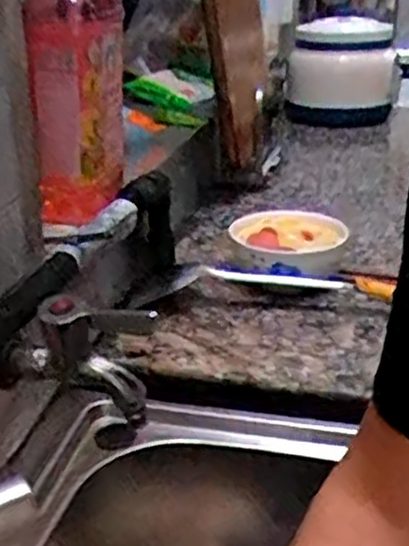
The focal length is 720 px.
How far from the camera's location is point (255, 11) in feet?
4.269

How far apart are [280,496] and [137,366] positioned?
20.0 cm

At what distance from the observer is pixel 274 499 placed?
71.3 cm

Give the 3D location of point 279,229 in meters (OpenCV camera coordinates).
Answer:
(0.089, -0.052, 0.869)

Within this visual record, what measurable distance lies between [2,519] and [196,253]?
0.762 m

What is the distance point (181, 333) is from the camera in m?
0.736

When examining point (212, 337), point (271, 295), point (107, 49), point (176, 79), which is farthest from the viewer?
point (176, 79)

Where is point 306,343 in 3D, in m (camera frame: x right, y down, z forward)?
(0.101, 0.070, 0.723)

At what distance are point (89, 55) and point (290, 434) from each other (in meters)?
0.372

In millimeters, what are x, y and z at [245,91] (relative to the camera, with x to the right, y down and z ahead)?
(67, -294, 1172)

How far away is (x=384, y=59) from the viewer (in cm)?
154.4

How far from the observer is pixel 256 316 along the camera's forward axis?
0.772 m

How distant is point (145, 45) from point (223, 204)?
32.0 cm

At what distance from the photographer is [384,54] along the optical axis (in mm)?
1543

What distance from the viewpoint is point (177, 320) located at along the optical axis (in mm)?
757

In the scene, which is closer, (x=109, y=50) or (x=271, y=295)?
(x=109, y=50)

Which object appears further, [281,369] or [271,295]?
[271,295]

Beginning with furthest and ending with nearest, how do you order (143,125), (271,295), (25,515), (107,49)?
1. (143,125)
2. (271,295)
3. (107,49)
4. (25,515)

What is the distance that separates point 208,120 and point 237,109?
2.86 inches

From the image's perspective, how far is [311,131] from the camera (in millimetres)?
1433

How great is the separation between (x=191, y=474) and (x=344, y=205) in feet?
1.828

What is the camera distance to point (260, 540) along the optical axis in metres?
0.697

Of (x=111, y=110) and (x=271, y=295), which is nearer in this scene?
(x=111, y=110)
